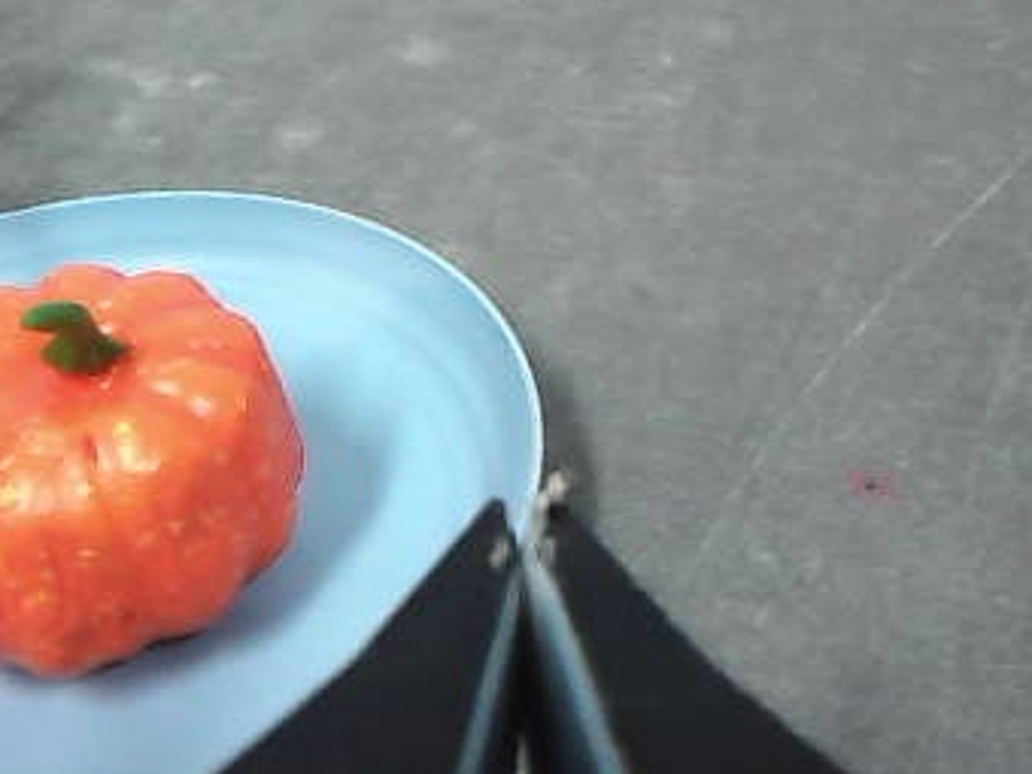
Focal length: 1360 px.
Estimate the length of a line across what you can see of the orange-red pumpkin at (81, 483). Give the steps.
True span ≈ 7.4 cm
Edges: (17, 289), (138, 651)
Span in the image = sqrt((138 - 17)^2 + (651 - 289)^2) = 382 px
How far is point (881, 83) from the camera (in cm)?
43.7
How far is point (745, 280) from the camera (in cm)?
35.7
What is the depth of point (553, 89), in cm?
44.6
